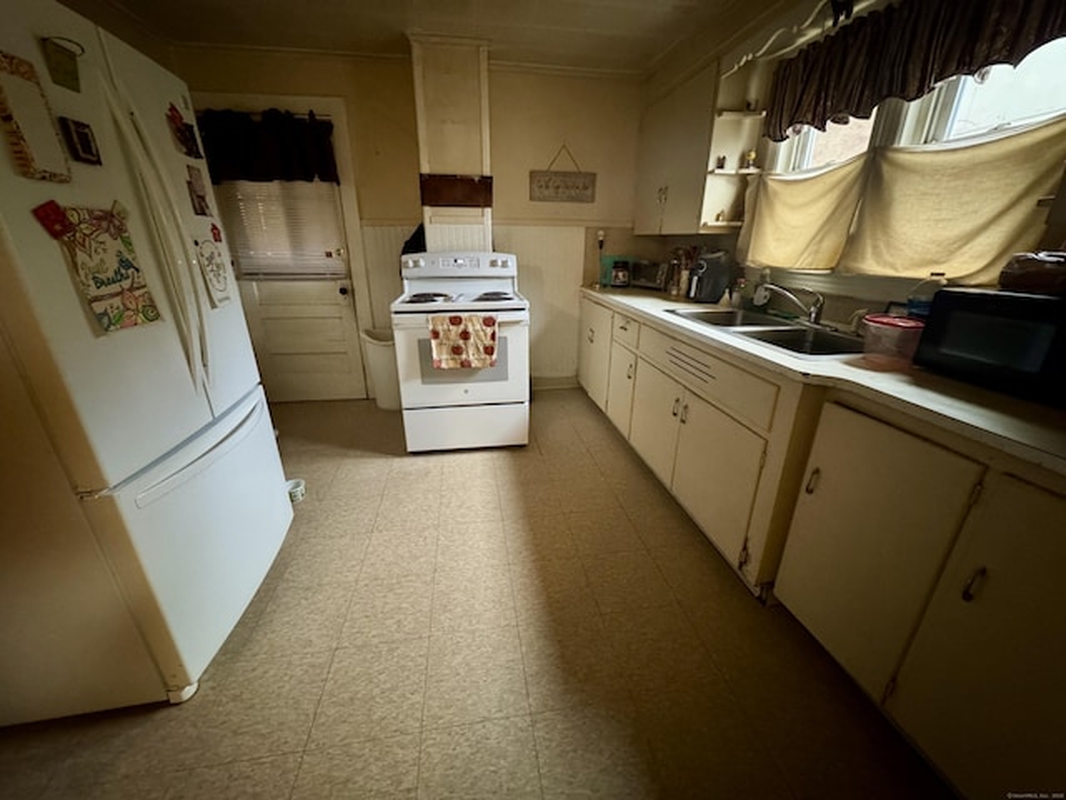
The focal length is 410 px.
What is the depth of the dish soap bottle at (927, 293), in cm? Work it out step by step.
Opposite edges: (938, 272), (911, 317)
True size ≈ 18.0 cm
Size in pixels = √((938 − 911)² + (317 − 272)²) = 52 px
Depth = focal length × true size ÷ size in pixels = 410 × 18.0 ÷ 52 = 141.9 cm
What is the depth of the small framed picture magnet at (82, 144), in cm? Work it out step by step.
Opposite edges: (57, 116), (101, 165)
True size ≈ 14.4 cm
Size in pixels = √((101 − 57)² + (165 − 116)²) = 66 px
Depth = focal length × true size ÷ size in pixels = 410 × 14.4 ÷ 66 = 89.5 cm
